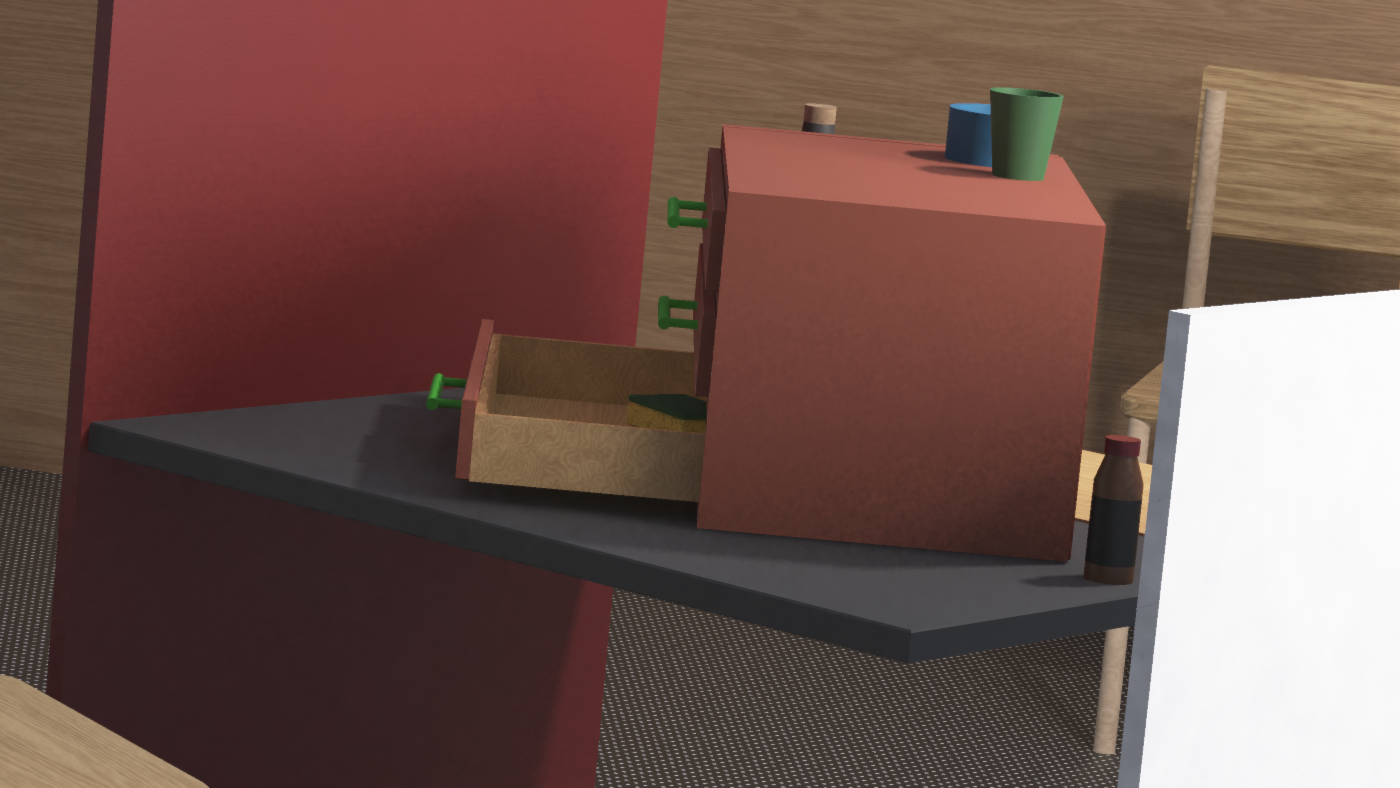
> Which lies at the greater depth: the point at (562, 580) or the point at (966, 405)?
point at (562, 580)
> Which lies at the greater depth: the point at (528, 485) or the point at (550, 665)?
point at (550, 665)
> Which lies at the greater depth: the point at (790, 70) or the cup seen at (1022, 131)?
point at (790, 70)
